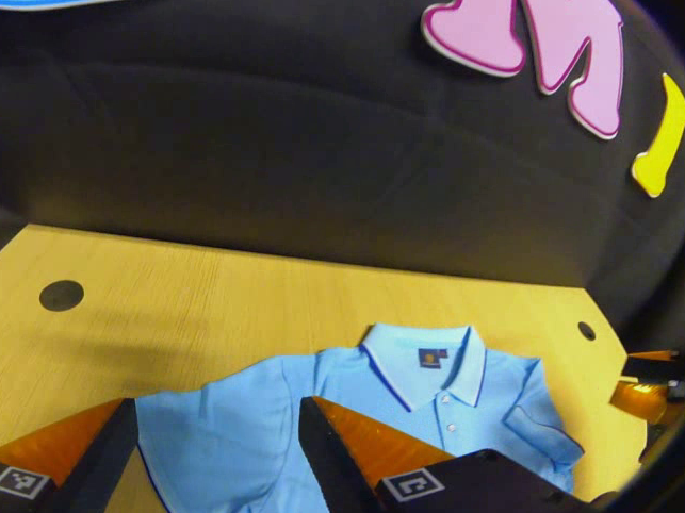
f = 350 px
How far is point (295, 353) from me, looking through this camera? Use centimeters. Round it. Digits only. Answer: 32
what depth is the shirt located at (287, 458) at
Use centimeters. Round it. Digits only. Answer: 22
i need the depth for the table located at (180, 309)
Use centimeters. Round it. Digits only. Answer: 32
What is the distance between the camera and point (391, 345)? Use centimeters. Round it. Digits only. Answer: 36
